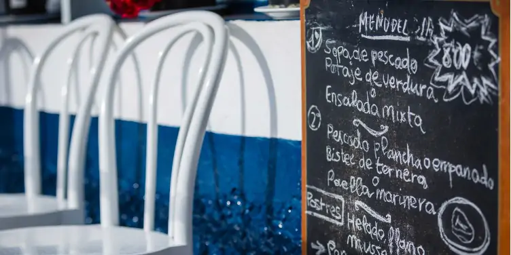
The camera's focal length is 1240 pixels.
Compute the real length of the white chair backrest seen at 187,129.
(A) 87 cm
(B) 22 cm
(C) 44 cm
Answer: C
How far away from the viewer does the white chair backrest seen at 187,129 sit?
(A) 117 cm
(B) 243 cm
Answer: B
